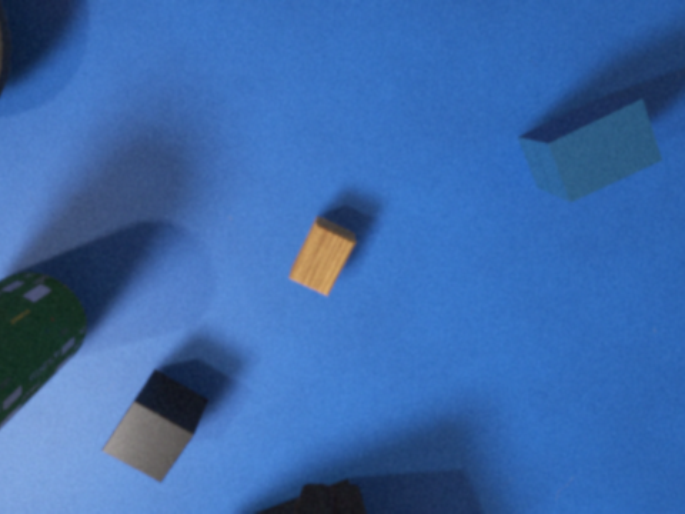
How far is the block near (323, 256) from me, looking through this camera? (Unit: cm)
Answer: 33.2 centimetres
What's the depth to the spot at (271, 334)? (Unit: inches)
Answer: 14.6 inches
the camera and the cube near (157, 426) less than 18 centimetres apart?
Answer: no
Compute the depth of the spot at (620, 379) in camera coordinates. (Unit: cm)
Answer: 38.4 centimetres
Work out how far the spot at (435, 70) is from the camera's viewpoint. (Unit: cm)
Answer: 32.8 centimetres
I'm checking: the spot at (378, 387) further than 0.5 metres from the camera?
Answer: no
